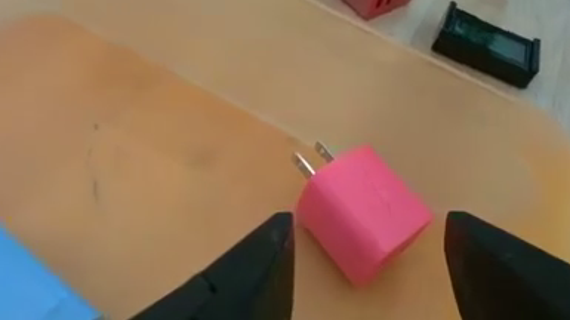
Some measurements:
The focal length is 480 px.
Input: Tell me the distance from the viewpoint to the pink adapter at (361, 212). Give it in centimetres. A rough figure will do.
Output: roughly 17 cm
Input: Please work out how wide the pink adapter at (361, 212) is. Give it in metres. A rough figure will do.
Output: roughly 0.04 m
